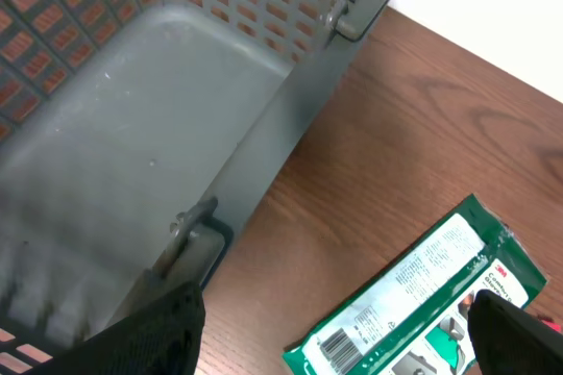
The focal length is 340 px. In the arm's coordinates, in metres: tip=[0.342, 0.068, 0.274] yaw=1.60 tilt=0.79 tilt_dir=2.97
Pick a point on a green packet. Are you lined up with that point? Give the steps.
Green packet: at (395, 331)
Where the gripper would land if lowered straight down: (277, 300)
Offset right in the image ≈ 0.123 m
Offset up in the image ≈ -0.031 m
Image right, in the arm's axes = (cos(yaw), sin(yaw)) = (cos(1.60), sin(1.60)) = (-0.029, 1.000)
Image up, in the arm's axes = (-sin(yaw), cos(yaw)) = (-1.000, -0.029)
Move = offset right * image right + offset up * image up = 0.123 * (-0.029, 1.000) + (-0.031) * (-1.000, -0.029) = (0.027, 0.124) m
Target = tip + move = (0.342, 0.068) + (0.027, 0.124) = (0.369, 0.192) m
Length of the move = sqrt(0.027^2 + 0.124^2) = 0.127 m
Lined up (within 0.02 m)? 0.127 >= 0.02, so no
